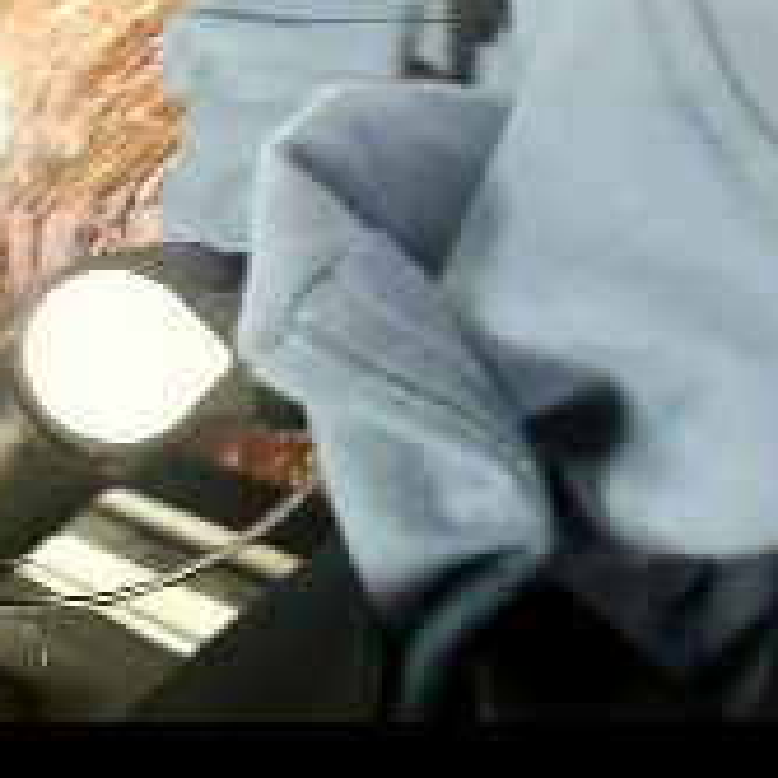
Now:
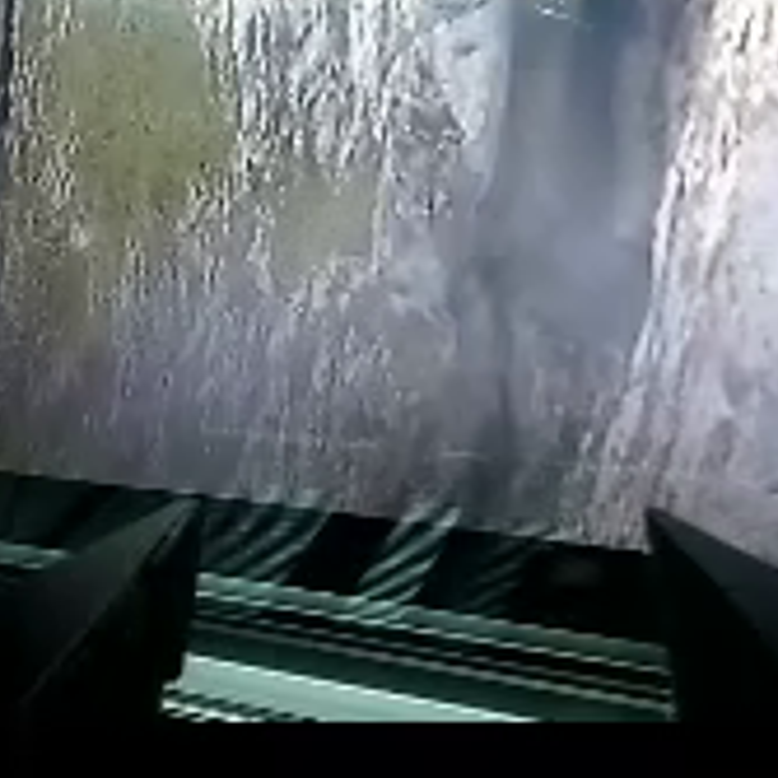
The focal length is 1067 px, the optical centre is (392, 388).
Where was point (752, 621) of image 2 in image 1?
on the gripper
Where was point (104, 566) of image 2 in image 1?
on the gripper
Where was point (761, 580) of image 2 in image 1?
on the gripper
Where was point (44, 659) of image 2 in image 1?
on the gripper
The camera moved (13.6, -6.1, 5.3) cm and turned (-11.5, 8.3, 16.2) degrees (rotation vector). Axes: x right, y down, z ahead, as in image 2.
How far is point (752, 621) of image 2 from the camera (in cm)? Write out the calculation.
Match in image 1: it moves with the camera, so can't triangulate
Estimated depth: about 12.7 cm
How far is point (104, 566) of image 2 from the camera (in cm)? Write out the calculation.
Match in image 1: it moves with the camera, so can't triangulate
Estimated depth: about 13.5 cm
